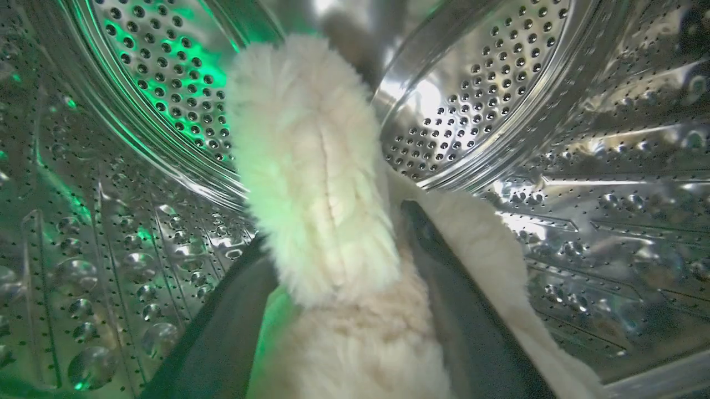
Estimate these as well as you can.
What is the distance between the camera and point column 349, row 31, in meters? 0.25 m.
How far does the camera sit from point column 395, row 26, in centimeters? 25 cm.
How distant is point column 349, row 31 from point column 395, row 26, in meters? 0.04 m.
